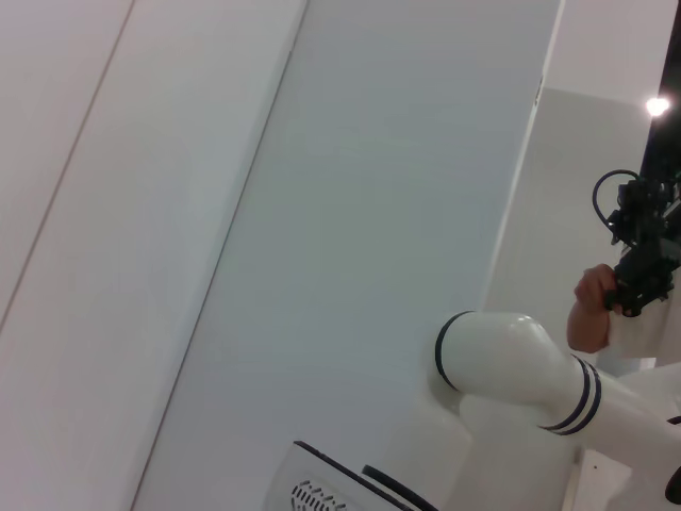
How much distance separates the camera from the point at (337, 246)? The z-distance from the camera to the point at (337, 246) is 94.1 centimeters.
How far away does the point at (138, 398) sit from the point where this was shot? The depth at the point at (138, 398) is 84.7 centimeters.
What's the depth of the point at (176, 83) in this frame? The point at (176, 83) has a depth from the camera of 74.9 centimeters.
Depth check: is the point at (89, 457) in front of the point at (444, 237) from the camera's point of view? Yes.
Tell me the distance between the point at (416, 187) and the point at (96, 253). The estimated distance from the point at (96, 253) to the point at (416, 187) is 46.4 centimeters.
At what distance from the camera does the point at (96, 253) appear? The point at (96, 253) is at a depth of 67.7 centimeters.
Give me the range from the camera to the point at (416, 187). From where the picture was taken, the point at (416, 187) is about 94.4 centimeters away.
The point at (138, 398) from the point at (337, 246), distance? Measured in 3D, the distance from the point at (138, 398) to the point at (337, 246) is 34.0 centimeters.
